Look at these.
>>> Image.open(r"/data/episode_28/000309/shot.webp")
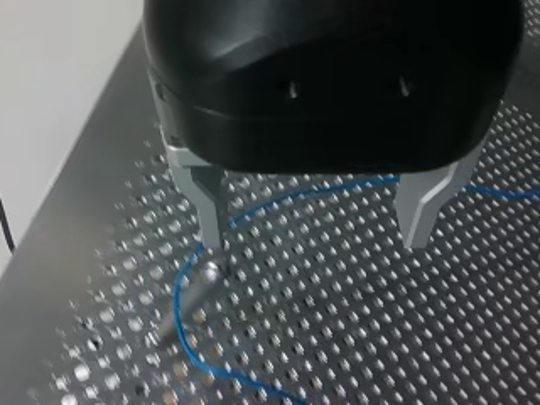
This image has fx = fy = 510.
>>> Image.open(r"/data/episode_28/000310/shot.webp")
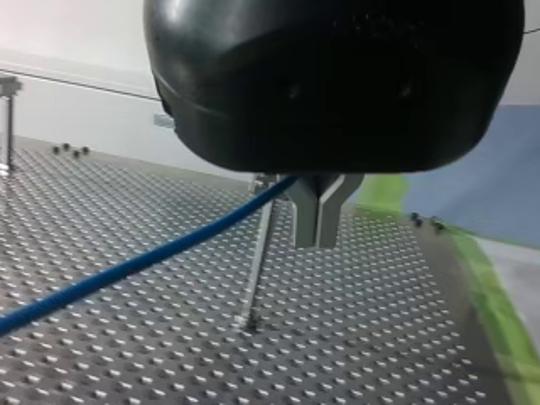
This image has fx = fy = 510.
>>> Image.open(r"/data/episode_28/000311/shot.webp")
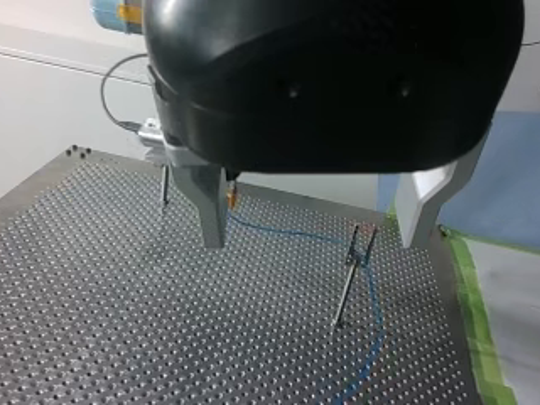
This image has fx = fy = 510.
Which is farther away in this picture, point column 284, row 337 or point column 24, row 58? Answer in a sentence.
Of point column 284, row 337 and point column 24, row 58, the more remote from the camera is point column 24, row 58.
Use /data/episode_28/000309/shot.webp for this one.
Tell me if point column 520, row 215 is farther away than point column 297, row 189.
yes
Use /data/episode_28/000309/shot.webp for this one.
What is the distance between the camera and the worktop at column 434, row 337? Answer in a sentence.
The camera's distance to the worktop at column 434, row 337 comes out to 43.5 centimeters.
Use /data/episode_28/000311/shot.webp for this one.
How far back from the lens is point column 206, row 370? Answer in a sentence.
The distance from the camera to point column 206, row 370 is 62.5 centimeters.
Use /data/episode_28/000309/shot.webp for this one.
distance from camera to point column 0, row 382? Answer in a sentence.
The distance from the camera to point column 0, row 382 is 31.4 centimeters.
